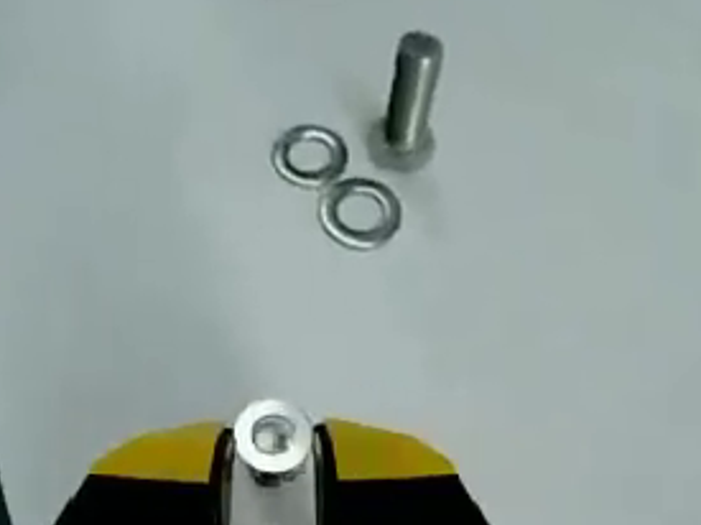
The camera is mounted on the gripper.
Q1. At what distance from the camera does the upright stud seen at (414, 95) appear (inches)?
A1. around 8.7 inches

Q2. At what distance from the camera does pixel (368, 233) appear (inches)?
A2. around 9.5 inches

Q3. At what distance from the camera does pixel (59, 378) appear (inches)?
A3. around 7.7 inches

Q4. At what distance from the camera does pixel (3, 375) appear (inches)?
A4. around 7.5 inches

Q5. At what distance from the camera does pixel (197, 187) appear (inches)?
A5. around 9.6 inches

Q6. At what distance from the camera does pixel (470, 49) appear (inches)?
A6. around 12.2 inches

